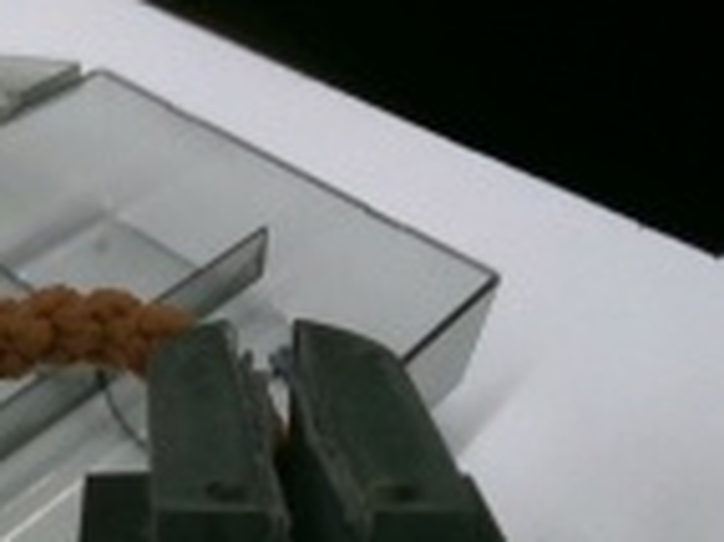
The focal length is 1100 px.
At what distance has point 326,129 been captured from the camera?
367mm

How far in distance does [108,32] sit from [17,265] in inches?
5.56

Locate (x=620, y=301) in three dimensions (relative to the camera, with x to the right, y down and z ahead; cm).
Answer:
(6.9, 0.9, 32.2)

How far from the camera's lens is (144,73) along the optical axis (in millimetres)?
379

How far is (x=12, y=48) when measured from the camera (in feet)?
1.25

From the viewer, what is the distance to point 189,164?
0.914 ft

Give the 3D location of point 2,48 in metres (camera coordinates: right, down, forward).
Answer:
(-0.127, -0.080, 0.379)

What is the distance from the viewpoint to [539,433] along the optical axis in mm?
274

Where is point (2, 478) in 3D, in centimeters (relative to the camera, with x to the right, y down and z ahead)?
(-7.6, 4.4, 22.2)

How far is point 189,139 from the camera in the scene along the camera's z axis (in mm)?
275

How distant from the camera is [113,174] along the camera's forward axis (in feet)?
0.97

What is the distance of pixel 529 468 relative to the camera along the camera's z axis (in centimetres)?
26.3

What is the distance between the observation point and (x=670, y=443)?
0.28m
